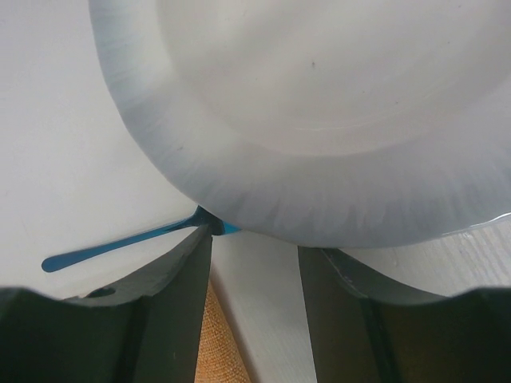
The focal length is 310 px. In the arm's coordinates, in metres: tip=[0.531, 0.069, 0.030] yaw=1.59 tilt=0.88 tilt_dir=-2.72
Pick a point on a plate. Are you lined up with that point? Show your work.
Plate: at (319, 96)
Going straight down, the gripper lands at: (253, 232)
Offset right in the picture ≈ 0.029 m
Offset up in the picture ≈ 0.062 m
Picture right, in the arm's axes = (cos(yaw), sin(yaw)) = (cos(1.59), sin(1.59)) = (-0.019, 1.000)
Picture up, in the arm's axes = (-sin(yaw), cos(yaw)) = (-1.000, -0.019)
Move = offset right · picture right + offset up · picture up = 0.029 · (-0.019, 1.000) + 0.062 · (-1.000, -0.019) = (-0.063, 0.028) m
Target = tip + move = (0.531, 0.069) + (-0.063, 0.028) = (0.468, 0.097) m
Length of the move = √((-0.063)² + 0.028²) = 0.069 m
Lined up (within 0.02 m)? 0.069 ≥ 0.02, so no
